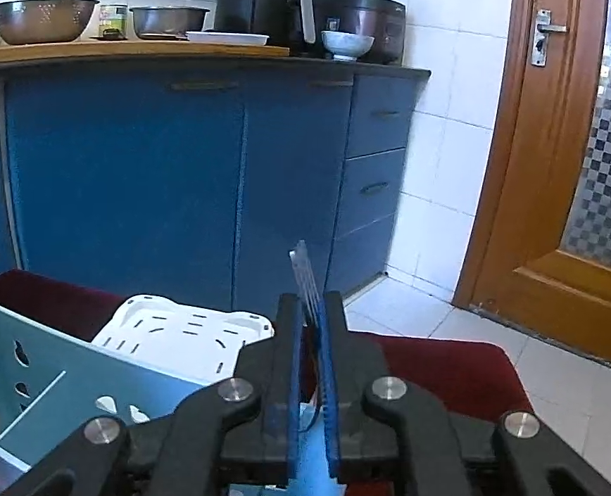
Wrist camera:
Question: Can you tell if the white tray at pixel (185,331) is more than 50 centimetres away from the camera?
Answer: No.

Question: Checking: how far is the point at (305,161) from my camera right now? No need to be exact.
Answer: 104 centimetres.

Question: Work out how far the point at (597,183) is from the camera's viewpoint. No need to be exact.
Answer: 108 centimetres.

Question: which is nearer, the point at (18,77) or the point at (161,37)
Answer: The point at (18,77).

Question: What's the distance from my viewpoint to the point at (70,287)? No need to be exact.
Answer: 42 centimetres.

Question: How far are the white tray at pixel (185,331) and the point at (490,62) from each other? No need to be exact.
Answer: 129 centimetres.

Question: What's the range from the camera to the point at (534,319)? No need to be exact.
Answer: 132 centimetres.

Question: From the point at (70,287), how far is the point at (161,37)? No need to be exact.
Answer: 70 centimetres.

